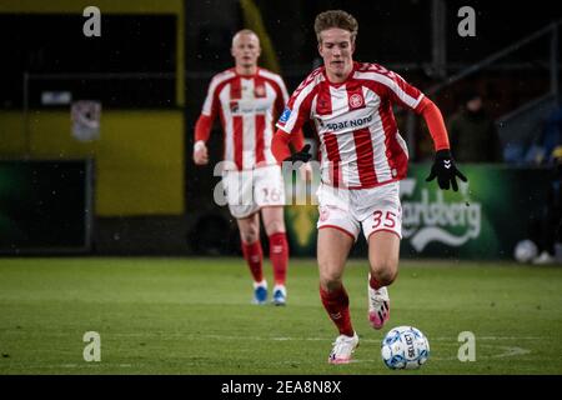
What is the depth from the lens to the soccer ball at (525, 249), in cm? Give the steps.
Edge pixels: (513, 251), (537, 251)
True size across the line of sight ≈ 29.1 cm
Apparent size = 537 − 513 = 24 px
Focal length ≈ 1490 px
Distance = focal length × true size ÷ apparent size = 1490 × 29.1 ÷ 24 = 1806.6 cm
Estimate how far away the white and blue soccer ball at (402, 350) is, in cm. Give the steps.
Edge pixels: (380, 347), (430, 348)
True size across the line of sight ≈ 28.4 cm
Apparent size = √((430 − 380)² + (348 − 347)²) = 50 px
Distance = focal length × true size ÷ apparent size = 1490 × 28.4 ÷ 50 = 846.3 cm
